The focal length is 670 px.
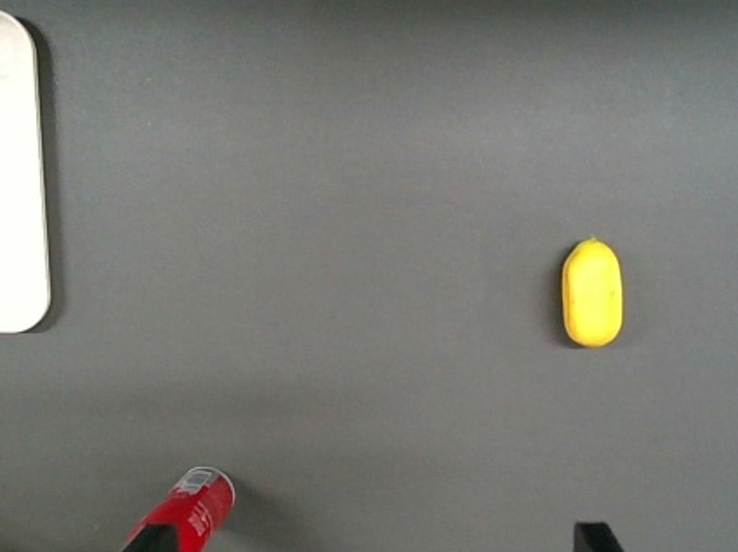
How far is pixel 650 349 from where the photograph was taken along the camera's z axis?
22.05 inches

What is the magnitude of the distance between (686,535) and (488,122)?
408 mm

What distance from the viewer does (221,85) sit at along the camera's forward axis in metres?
0.564

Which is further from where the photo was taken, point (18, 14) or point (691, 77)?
point (18, 14)

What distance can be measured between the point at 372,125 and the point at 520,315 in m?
0.201

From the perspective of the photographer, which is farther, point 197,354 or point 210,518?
point 197,354

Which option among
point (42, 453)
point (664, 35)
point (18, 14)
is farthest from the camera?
point (42, 453)

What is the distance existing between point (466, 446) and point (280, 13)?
0.397m

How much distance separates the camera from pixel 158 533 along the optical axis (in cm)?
13.1

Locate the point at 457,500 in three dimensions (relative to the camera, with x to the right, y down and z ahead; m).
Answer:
(0.080, 0.202, 0.588)

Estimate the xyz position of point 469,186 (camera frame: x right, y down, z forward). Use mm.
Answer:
(84, -74, 557)

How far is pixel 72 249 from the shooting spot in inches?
23.19

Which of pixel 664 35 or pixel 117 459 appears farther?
pixel 117 459

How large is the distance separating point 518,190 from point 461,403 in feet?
0.623

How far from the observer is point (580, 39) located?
538 millimetres

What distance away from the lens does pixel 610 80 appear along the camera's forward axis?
0.539m

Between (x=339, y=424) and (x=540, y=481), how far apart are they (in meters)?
0.187

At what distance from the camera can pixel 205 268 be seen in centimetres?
58.2

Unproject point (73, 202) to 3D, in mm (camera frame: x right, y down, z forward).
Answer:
(-249, -62, 584)

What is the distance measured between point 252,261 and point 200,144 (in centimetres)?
10.5

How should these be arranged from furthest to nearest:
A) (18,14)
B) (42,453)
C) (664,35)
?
1. (42,453)
2. (18,14)
3. (664,35)

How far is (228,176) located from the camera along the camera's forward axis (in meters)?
0.572

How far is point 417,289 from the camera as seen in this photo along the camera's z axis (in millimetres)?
570
